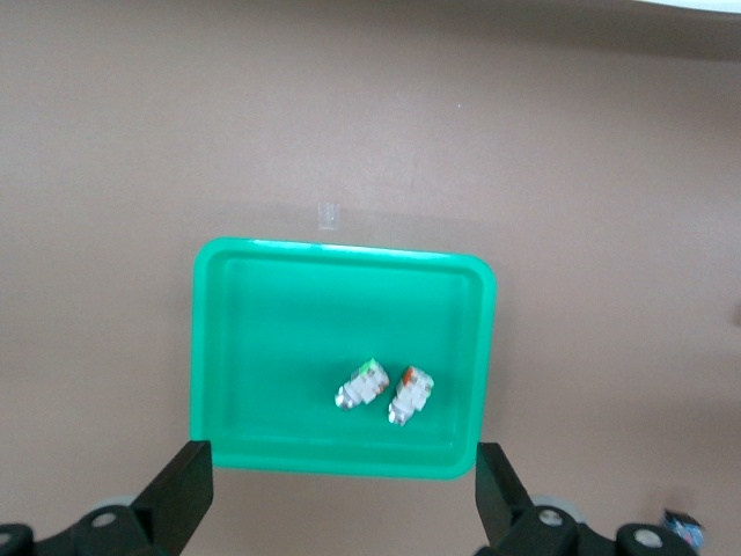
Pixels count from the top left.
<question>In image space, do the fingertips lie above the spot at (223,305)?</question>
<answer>No.</answer>
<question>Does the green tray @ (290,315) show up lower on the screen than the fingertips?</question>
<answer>No.</answer>
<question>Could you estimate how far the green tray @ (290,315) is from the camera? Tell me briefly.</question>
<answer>531 mm.</answer>
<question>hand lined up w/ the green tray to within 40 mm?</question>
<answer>No</answer>
